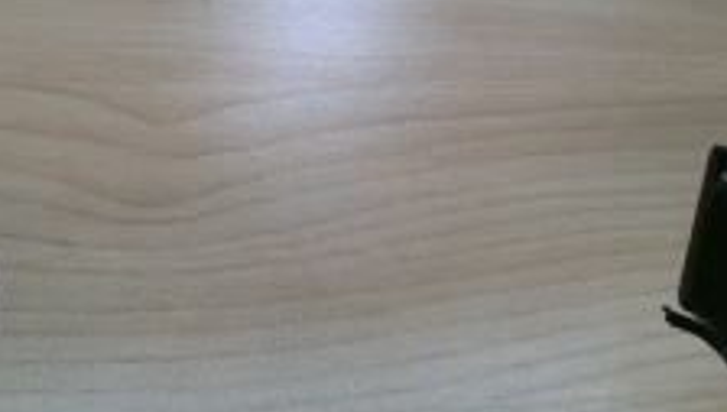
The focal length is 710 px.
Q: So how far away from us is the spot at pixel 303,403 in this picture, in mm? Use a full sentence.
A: The spot at pixel 303,403 lies at roughly 134 mm from the camera.
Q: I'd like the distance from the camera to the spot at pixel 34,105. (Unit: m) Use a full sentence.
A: The camera sees the spot at pixel 34,105 at a depth of 0.164 m.
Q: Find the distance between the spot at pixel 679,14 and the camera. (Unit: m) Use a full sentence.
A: From the viewpoint of this photo, the spot at pixel 679,14 is 0.263 m away.
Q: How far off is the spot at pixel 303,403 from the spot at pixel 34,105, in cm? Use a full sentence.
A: The actual distance between the spot at pixel 34,105 and the spot at pixel 303,403 is close to 9.8 cm.
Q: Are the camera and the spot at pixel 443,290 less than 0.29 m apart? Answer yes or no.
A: yes
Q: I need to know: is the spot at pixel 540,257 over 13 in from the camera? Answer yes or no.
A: no
